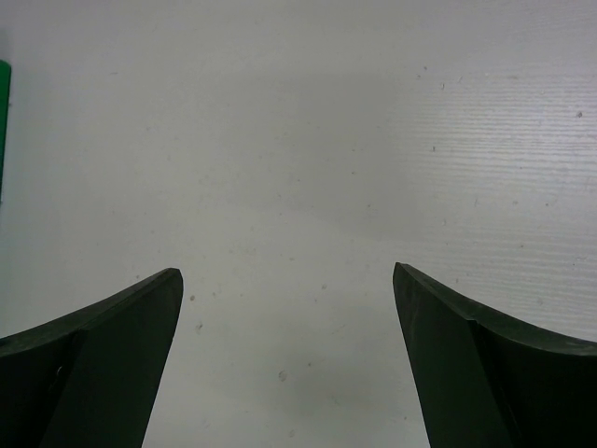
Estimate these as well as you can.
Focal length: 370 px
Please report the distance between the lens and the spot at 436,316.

104 mm

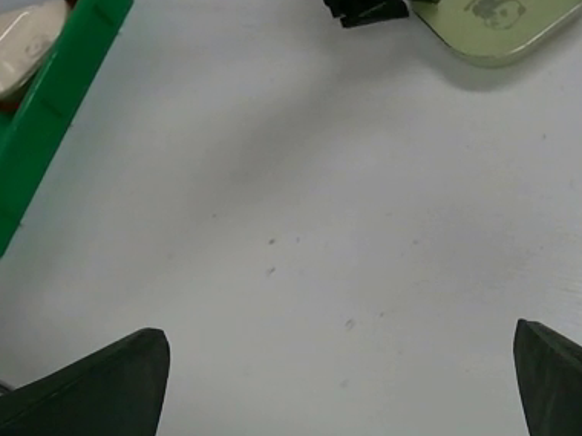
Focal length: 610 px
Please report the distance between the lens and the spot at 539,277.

414 mm

